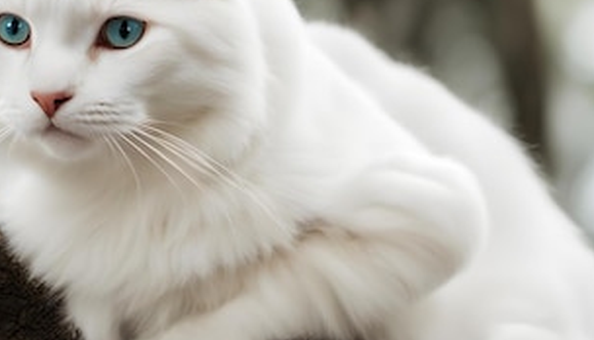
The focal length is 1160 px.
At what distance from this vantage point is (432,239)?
166 cm

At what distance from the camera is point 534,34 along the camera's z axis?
11.2ft

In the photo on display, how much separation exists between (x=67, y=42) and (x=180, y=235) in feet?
1.06

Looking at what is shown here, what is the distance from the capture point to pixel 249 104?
5.42 ft

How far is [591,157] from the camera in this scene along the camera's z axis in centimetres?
397

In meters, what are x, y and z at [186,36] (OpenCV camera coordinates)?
(-0.15, -0.19, 1.60)

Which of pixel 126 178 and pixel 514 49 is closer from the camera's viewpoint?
pixel 126 178

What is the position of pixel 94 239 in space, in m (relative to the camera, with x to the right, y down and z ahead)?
(-0.30, 0.10, 1.71)

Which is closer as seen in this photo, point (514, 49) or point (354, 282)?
point (354, 282)

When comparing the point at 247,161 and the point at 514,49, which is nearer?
the point at 247,161

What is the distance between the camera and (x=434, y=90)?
7.26 ft

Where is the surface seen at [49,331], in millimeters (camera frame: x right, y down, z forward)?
(-367, 240, 1719)

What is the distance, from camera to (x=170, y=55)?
1585mm

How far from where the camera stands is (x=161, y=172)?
168cm

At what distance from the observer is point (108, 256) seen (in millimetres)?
1690

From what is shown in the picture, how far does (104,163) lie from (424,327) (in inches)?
21.5

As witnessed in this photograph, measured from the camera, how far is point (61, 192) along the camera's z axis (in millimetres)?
1747

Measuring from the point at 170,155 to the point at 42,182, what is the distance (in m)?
0.25

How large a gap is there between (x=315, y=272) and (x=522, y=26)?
6.32 feet

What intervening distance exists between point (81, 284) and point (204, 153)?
27cm

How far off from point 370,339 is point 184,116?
1.43ft
